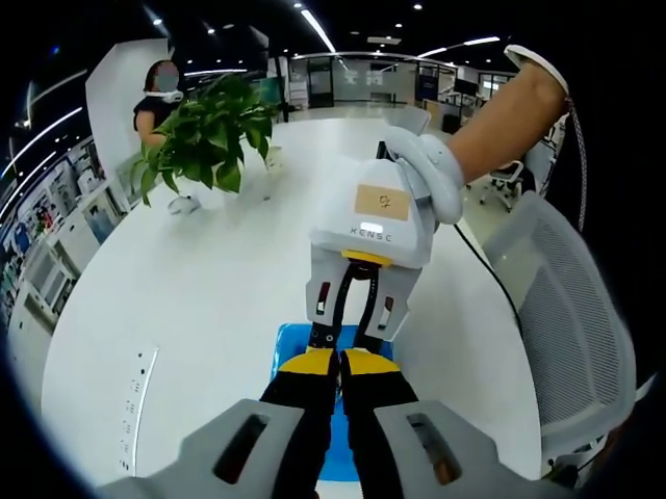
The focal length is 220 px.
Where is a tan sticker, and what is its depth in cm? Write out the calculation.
Pixel: (380, 202)
Edges: (356, 198), (408, 206)
Apparent size = √((408 − 356)² + (206 − 198)²) = 53 px
True size ≈ 2.7 cm
Distance from the camera = focal length × true size / apparent size = 220 × 2.7 / 53 = 11.2 cm
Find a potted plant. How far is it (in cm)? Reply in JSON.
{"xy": [204, 130], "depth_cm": 32.5}
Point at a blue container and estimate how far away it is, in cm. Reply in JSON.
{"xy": [297, 340], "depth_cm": 24.2}
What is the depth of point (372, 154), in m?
0.760
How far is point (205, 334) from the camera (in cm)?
27.0
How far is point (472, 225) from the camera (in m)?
1.601
